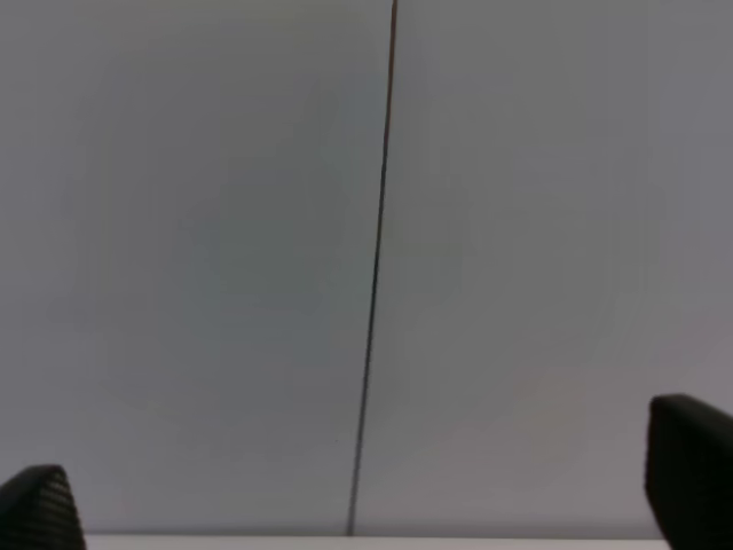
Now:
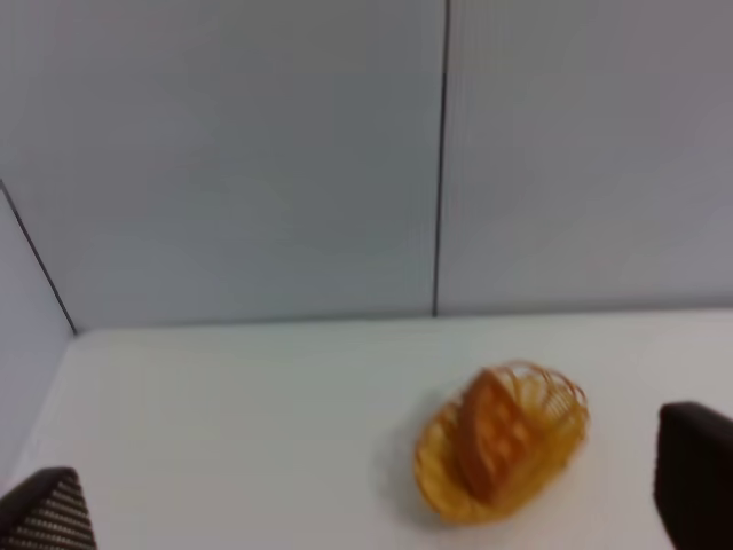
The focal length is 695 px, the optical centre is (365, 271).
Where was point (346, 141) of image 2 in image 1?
[255, 303]
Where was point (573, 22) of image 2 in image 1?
[476, 208]
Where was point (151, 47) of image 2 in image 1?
[67, 189]
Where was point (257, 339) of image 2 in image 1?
[124, 532]
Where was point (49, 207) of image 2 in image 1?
out of view
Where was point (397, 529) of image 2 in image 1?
out of view
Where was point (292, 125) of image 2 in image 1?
[201, 281]
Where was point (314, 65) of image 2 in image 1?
[231, 223]
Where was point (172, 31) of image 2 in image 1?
[92, 175]
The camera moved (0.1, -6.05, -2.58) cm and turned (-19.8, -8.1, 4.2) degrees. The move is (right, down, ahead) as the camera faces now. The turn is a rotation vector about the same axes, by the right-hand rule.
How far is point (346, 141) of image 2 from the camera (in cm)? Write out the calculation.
Match in image 1: (255, 303)
Lens distortion: small
Without the rotation = (255, 303) rotated by (19.8, 8.1, -4.2) degrees = (346, 62)
Shift in y = 62 - 141 = -79 px
Pixels from centre = 62 - 271 = -209 px
Depth = (focal length * move down - pixels from centre * move ahead) / shift = (695 * (-6.05) - (-209) * (-2.58)) / (-79) = (-4204.75 - 539.22) / (-79) = -4743.97 / (-79) = 60.1 cm
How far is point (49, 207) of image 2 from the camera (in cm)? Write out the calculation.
Match in image 1: out of view, so can't triangulate
Estimated depth ≈ 66.3 cm
